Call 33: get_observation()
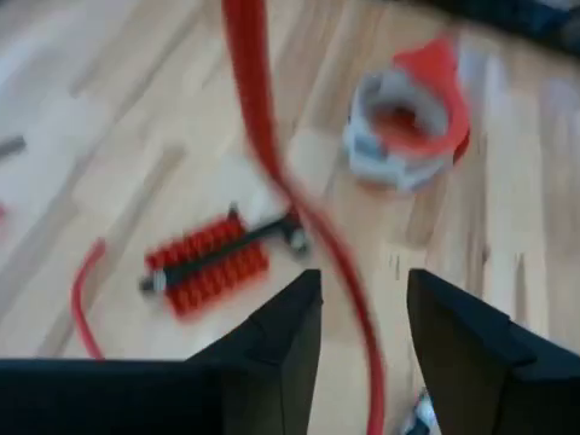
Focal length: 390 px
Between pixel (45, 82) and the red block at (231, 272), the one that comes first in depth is the red block at (231, 272).
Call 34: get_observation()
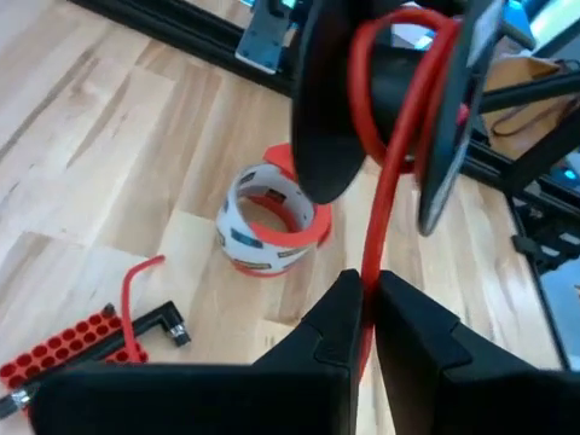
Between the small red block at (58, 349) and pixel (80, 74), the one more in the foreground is the small red block at (58, 349).
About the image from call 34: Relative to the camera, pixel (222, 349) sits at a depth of 289 mm.
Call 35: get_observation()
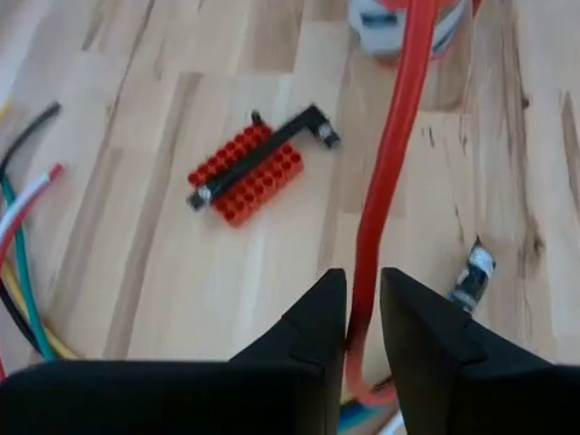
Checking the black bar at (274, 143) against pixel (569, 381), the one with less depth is pixel (569, 381).
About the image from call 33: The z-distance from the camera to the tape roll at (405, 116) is 329 mm.
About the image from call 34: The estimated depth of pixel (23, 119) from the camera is 336 mm.
